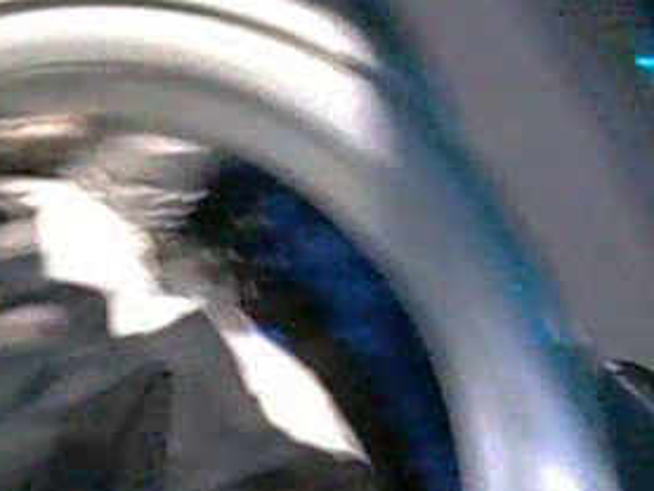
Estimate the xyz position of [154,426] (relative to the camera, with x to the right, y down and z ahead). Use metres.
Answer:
(-0.019, 0.019, 0.102)

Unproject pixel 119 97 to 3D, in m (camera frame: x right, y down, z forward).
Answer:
(-0.083, -0.059, 0.383)

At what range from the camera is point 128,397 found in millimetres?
101

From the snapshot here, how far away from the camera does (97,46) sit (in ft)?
1.169

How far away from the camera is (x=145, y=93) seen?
14.95 inches

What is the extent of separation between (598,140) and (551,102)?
0.023 m

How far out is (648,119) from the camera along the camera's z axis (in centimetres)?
27.7

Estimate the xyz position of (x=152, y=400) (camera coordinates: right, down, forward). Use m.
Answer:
(-0.019, 0.017, 0.103)

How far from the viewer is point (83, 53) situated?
35.7 centimetres

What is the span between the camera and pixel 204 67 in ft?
1.192

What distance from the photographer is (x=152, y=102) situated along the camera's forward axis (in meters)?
0.386

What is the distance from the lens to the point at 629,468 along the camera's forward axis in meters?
0.102

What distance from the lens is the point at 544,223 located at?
0.345m
